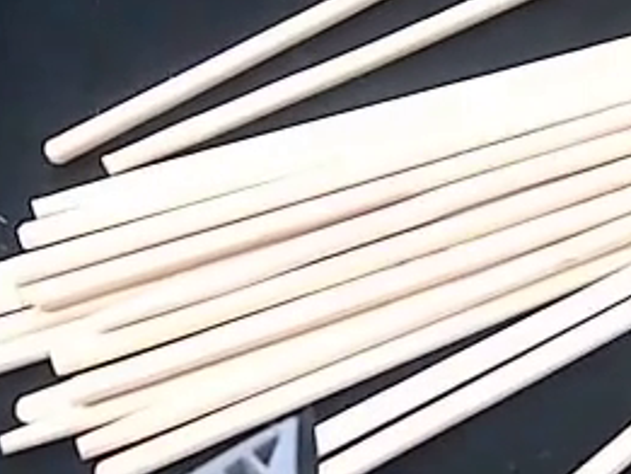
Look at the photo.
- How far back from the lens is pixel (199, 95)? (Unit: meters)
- That's 0.247m.
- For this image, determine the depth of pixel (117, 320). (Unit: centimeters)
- Approximately 21.9cm.
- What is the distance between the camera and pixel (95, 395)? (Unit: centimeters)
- Around 21.2cm.
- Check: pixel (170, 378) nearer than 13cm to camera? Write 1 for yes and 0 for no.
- 0
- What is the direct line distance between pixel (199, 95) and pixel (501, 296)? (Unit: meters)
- Somewhere around 0.081m.
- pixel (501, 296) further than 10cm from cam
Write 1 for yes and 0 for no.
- 1
